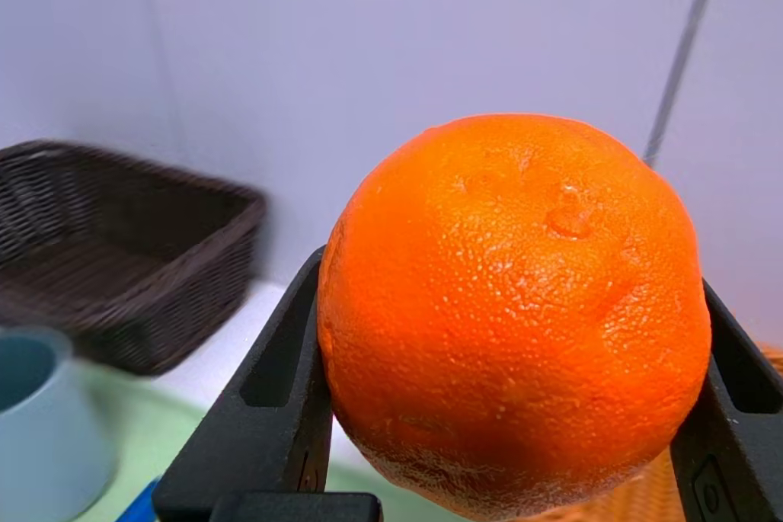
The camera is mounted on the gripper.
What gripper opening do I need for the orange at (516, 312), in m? 0.065m
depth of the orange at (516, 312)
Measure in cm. 6.9cm
